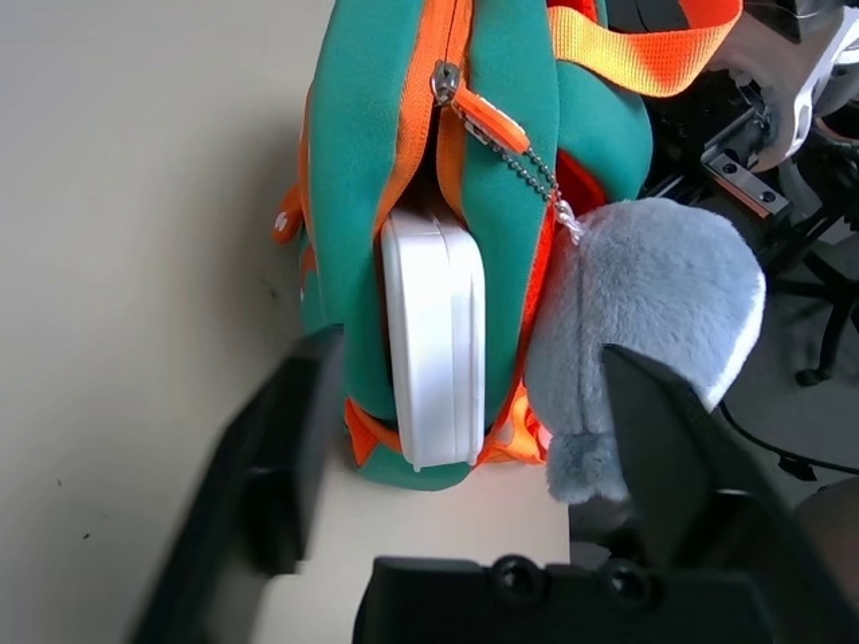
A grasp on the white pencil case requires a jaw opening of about 3.2 centimetres.
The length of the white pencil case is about 10.0 centimetres.
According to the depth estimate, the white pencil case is 17.3 centimetres from the camera.
